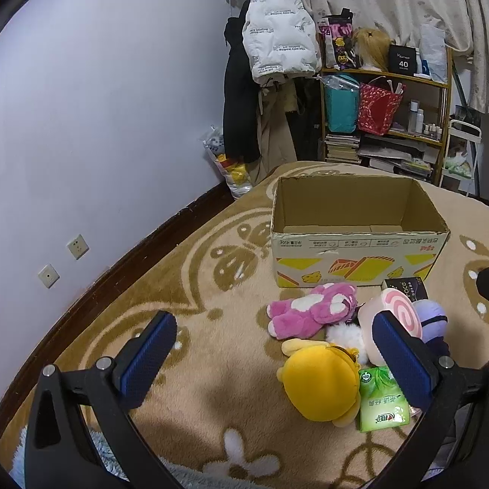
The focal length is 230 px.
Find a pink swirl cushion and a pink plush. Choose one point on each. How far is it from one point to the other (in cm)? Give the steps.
Pink swirl cushion: pixel (405, 306), depth ≈ 22.0 cm
Pink plush: pixel (312, 310), depth ≈ 26.2 cm
Gap across the image ≈ 10.0 cm
Depth gap = 26.2 - 22.0 = 4.2 cm
Distance = √(gap across the image² + depth gap²) = √(10.0² + 4.2²) = 10.8 cm
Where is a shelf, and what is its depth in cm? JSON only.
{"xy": [445, 113], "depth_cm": 77.2}
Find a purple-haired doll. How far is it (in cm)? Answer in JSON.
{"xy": [432, 320], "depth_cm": 22.4}
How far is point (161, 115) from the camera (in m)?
0.915
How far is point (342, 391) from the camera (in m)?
0.168
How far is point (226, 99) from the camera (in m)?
1.015
